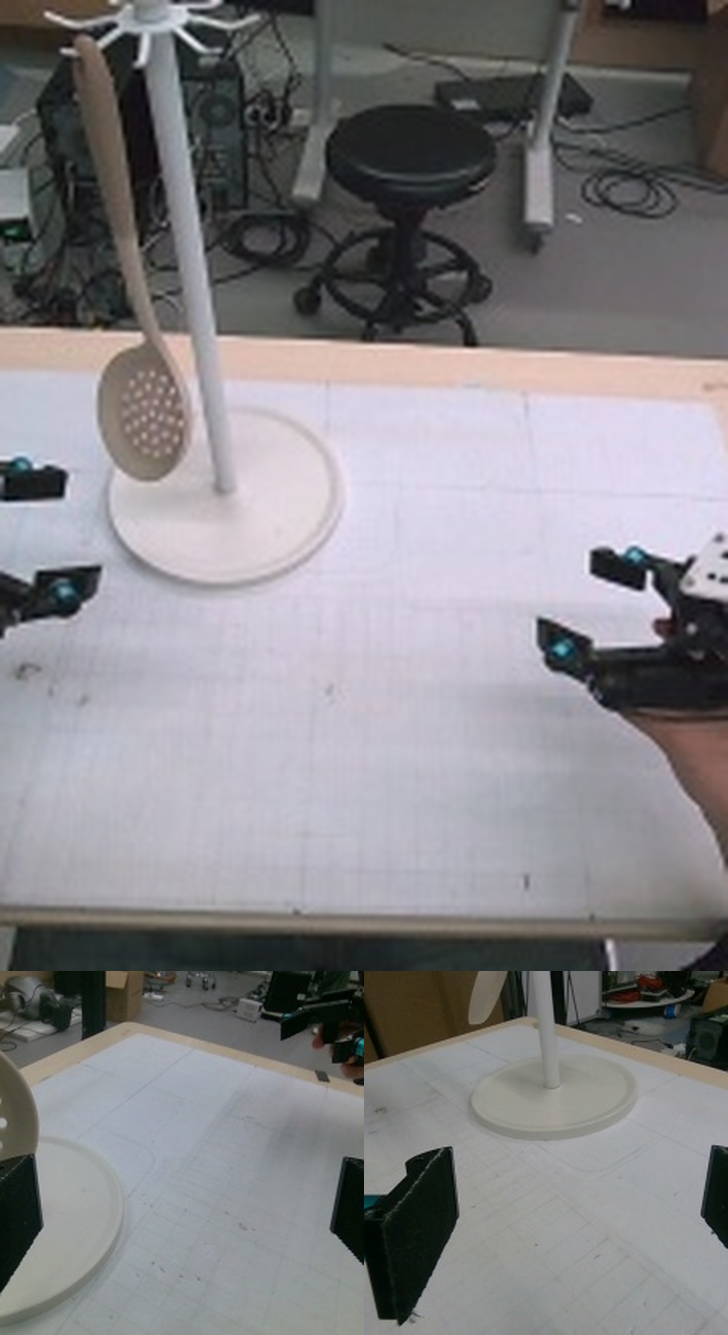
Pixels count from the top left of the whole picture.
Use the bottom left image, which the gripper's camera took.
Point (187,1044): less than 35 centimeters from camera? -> no
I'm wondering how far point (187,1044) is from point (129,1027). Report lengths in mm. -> 147 millimeters
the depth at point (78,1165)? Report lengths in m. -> 0.334 meters
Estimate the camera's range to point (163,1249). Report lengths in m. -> 0.285 meters
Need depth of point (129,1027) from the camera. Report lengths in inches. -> 29.6 inches
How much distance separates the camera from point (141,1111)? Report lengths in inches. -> 17.8 inches
